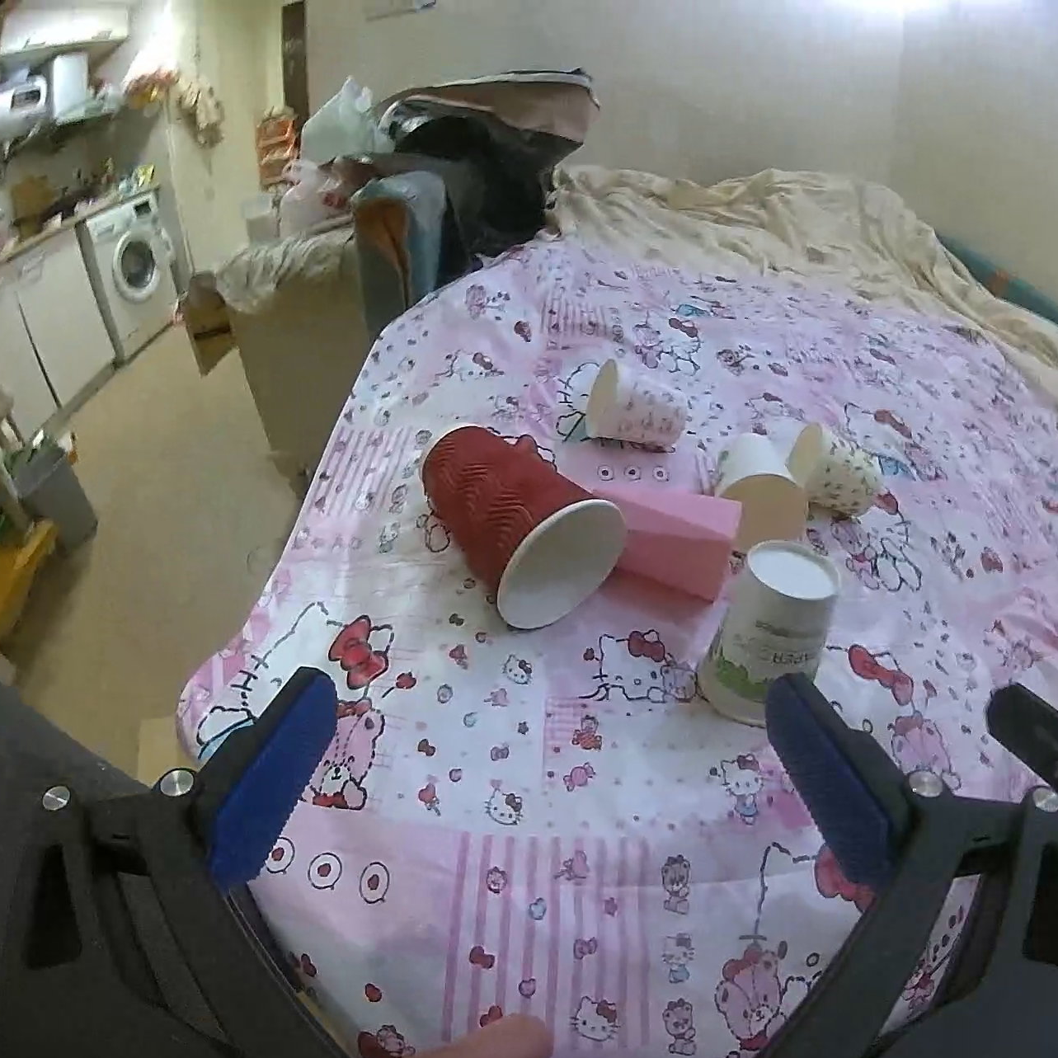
If the red ribbed cup @ x=535, y=538 drifted to the right in the image and the white paper cup @ x=782, y=604 didn't move, would the two get closer horizontally? Yes
To carry the white paper cup @ x=782, y=604 over to the red ribbed cup @ x=535, y=538, should the arm head toward the right side of the frame? No
